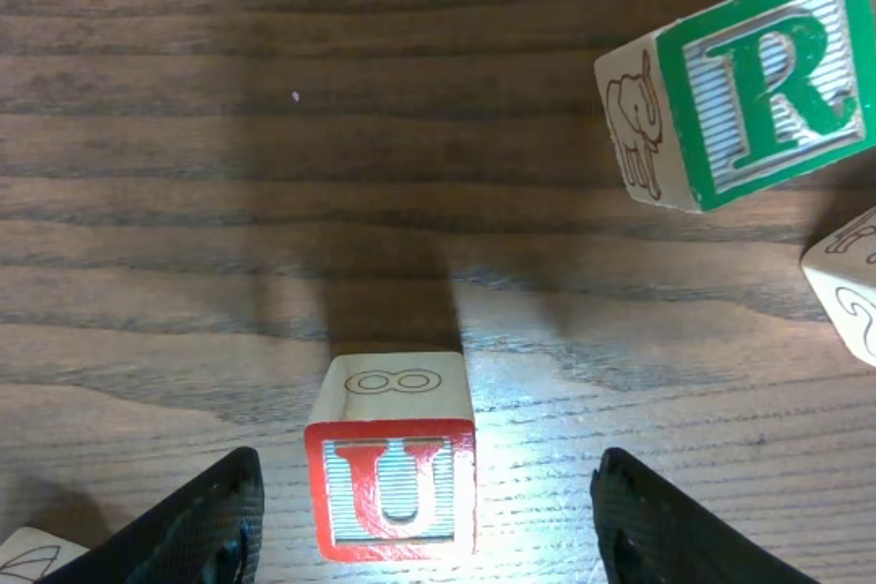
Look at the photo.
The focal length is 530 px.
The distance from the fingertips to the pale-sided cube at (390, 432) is 0.01 meters.
